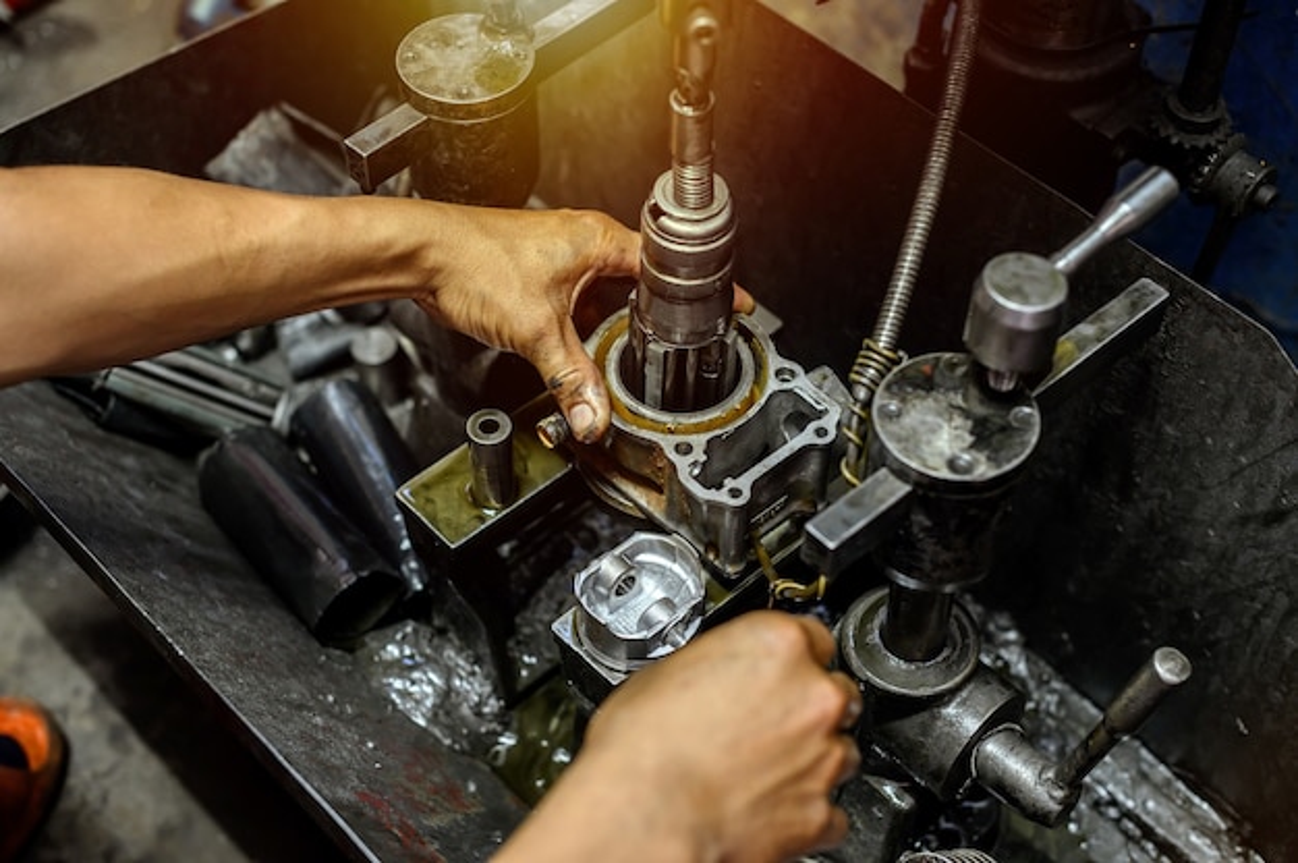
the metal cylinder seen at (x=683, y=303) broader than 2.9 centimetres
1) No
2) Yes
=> 2
